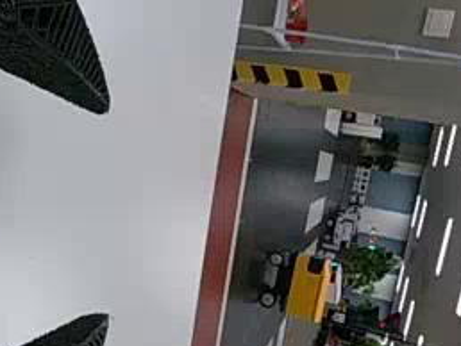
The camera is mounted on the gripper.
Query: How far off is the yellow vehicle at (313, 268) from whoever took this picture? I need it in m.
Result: The yellow vehicle at (313, 268) sits about 4.343 metres away.
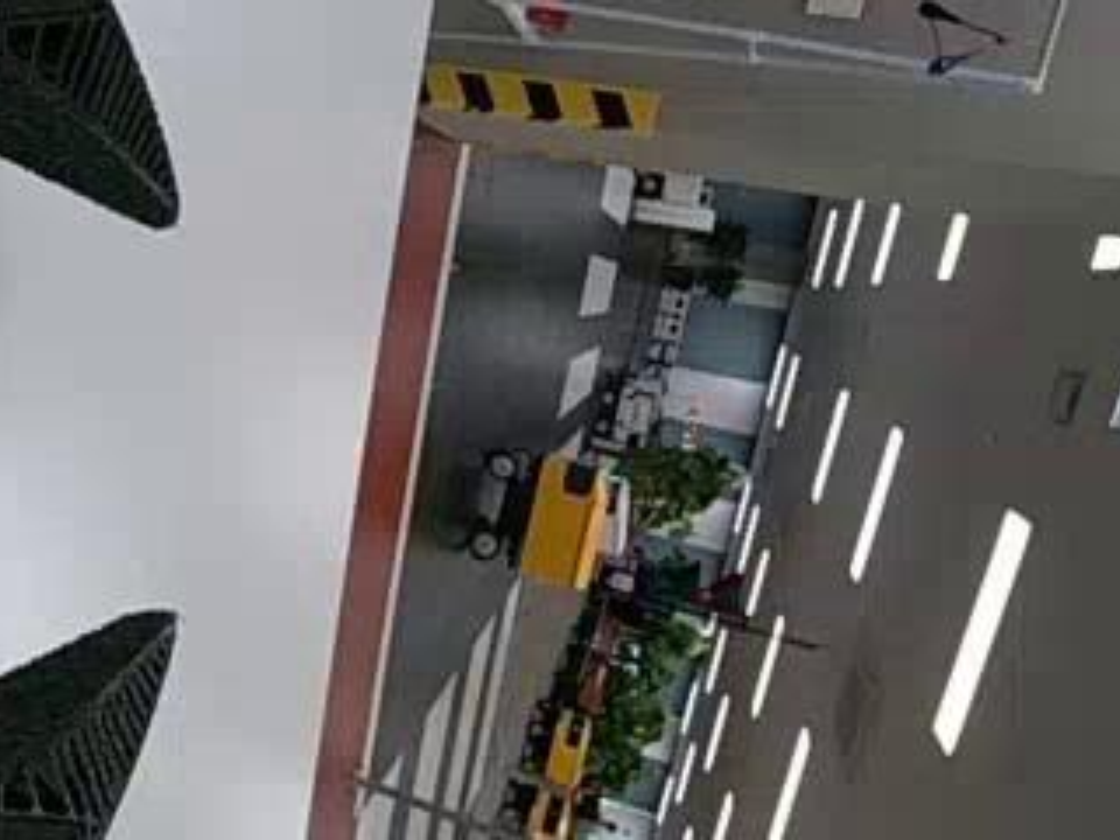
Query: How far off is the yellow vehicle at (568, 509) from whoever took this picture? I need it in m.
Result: The yellow vehicle at (568, 509) sits about 4.360 metres away.
